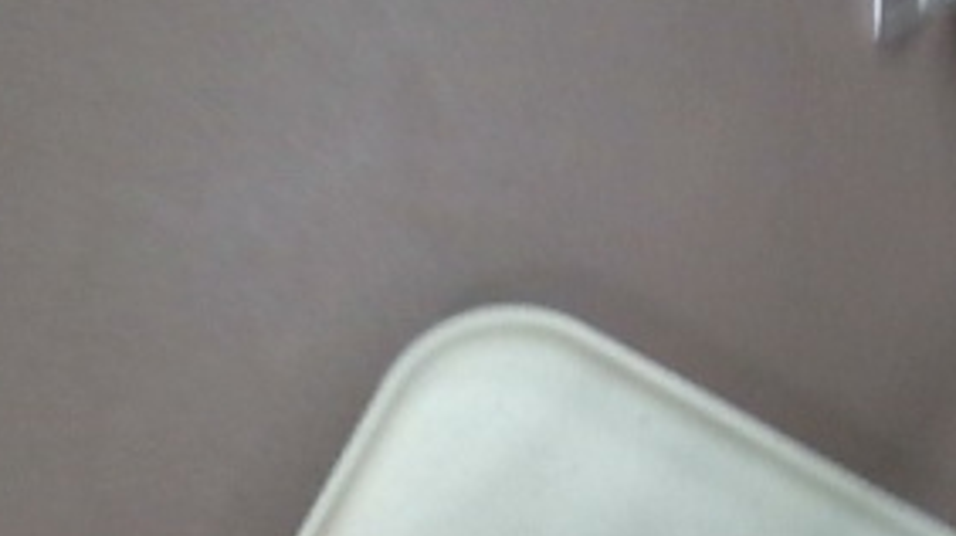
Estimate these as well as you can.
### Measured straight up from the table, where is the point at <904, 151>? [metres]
about 0.000 m

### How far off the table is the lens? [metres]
about 0.315 m

